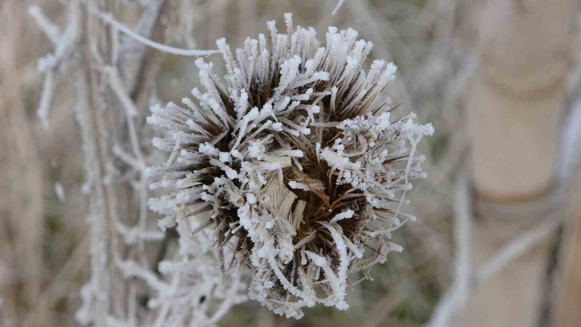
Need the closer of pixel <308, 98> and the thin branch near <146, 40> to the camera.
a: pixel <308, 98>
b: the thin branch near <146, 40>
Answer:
a
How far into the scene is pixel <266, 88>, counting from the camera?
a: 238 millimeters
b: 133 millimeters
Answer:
b
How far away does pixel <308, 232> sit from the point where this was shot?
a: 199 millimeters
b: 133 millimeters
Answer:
b
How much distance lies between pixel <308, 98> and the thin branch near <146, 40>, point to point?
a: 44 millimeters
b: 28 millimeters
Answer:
a
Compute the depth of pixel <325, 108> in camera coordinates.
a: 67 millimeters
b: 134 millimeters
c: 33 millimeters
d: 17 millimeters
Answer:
b
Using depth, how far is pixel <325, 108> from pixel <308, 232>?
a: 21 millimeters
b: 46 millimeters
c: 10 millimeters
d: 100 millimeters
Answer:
a
